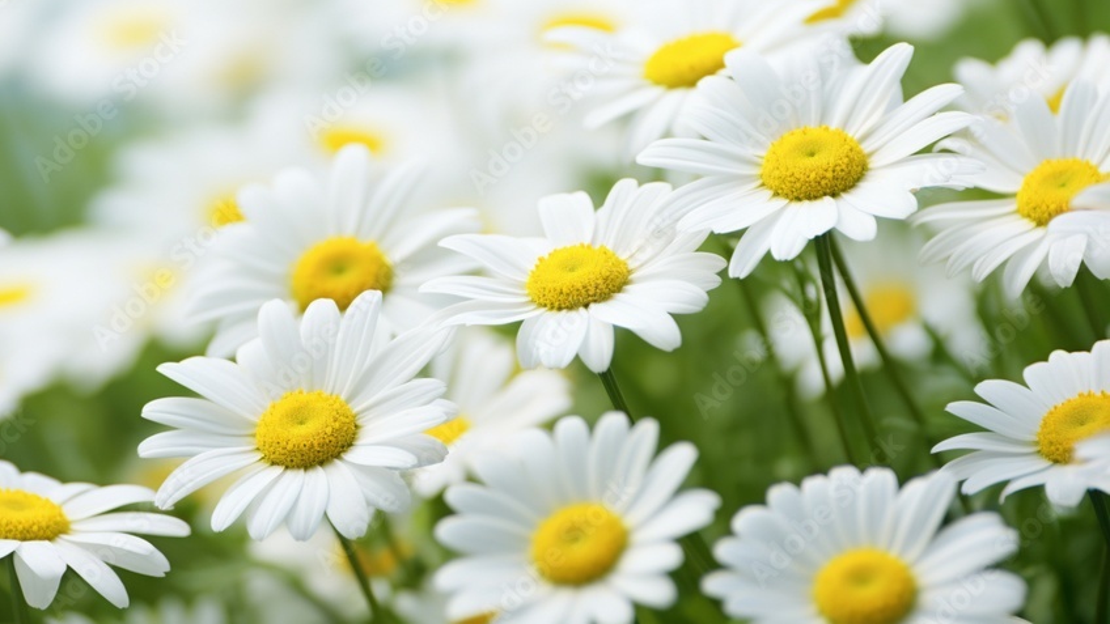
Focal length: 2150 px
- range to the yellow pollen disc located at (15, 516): 13.1 in
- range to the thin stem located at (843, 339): 12.9 in
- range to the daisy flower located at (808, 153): 13.1 in
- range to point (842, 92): 13.3 in
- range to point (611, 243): 13.4 in
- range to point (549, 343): 12.7 in
